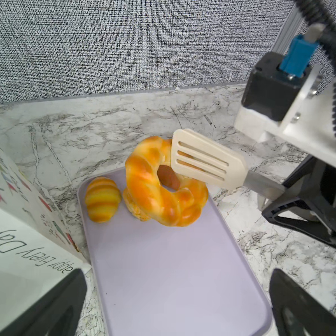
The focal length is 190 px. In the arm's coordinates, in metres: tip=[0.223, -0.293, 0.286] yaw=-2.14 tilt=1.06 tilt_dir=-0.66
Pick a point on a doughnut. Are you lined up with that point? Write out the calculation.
Doughnut: at (151, 189)
Spot straight below the gripper: (146, 297)
Error right in the picture ≈ -0.011 m (measured in the arm's xy plane; from this camera angle, the point appears right of the landing spot)
Error up in the picture ≈ 0.082 m
Picture right, in the arm's axes = (cos(yaw), sin(yaw)) = (cos(-2.14), sin(-2.14)) = (-0.539, -0.842)
Picture up, in the arm's axes = (-sin(yaw), cos(yaw)) = (0.842, -0.539)
Move = error right × picture right + error up × picture up = -0.011 × (-0.539, -0.842) + 0.082 × (0.842, -0.539) = (0.075, -0.035) m
Target = tip + move = (0.223, -0.293) + (0.075, -0.035) = (0.298, -0.328) m
Distance to move = √(0.075² + (-0.035)²) = 0.083 m
Lined up (within 0.02 m)? 0.083 ≥ 0.02, so no
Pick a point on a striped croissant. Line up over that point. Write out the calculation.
Striped croissant: at (101, 199)
Spot straight below the gripper: (146, 297)
Error right in the picture ≈ -0.097 m
Error up in the picture ≈ 0.147 m
Picture right, in the arm's axes = (cos(yaw), sin(yaw)) = (cos(-2.14), sin(-2.14)) = (-0.539, -0.842)
Picture up, in the arm's axes = (-sin(yaw), cos(yaw)) = (0.842, -0.539)
Move = error right × picture right + error up × picture up = -0.097 × (-0.539, -0.842) + 0.147 × (0.842, -0.539) = (0.176, 0.002) m
Target = tip + move = (0.223, -0.293) + (0.176, 0.002) = (0.399, -0.291) m
Distance to move = √(0.176² + 0.002²) = 0.176 m
Lined up before moving (within 0.02 m)? 0.176 ≥ 0.02, so no
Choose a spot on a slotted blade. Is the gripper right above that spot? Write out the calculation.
Slotted blade: at (206, 162)
Spot straight below the gripper: (146, 297)
Error right in the picture ≈ 0.048 m
Error up in the picture ≈ 0.114 m
Picture right, in the arm's axes = (cos(yaw), sin(yaw)) = (cos(-2.14), sin(-2.14)) = (-0.539, -0.842)
Picture up, in the arm's axes = (-sin(yaw), cos(yaw)) = (0.842, -0.539)
Move = error right × picture right + error up × picture up = 0.048 × (-0.539, -0.842) + 0.114 × (0.842, -0.539) = (0.070, -0.102) m
Target = tip + move = (0.223, -0.293) + (0.070, -0.102) = (0.293, -0.395) m
Distance to move = √(0.070² + (-0.102)²) = 0.124 m
Lined up (within 0.02 m)? 0.124 ≥ 0.02, so no
